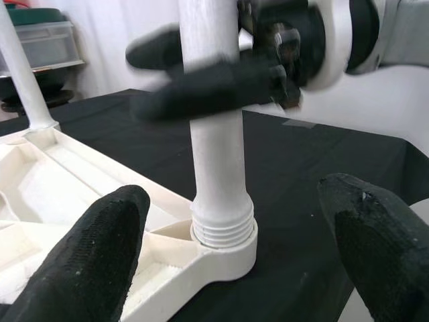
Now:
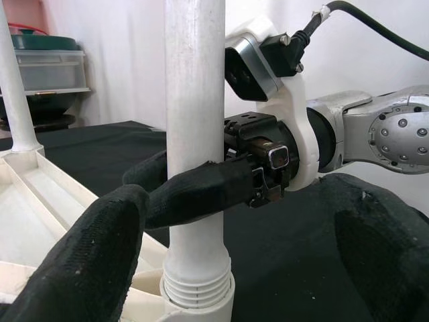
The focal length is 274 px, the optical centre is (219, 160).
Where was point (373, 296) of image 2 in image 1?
on the gripper
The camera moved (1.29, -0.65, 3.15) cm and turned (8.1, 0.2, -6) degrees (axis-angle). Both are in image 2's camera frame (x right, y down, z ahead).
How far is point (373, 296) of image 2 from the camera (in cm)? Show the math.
In image 1: it moves with the camera, so can't triangulate
Depth by eye ~ 7.0 cm
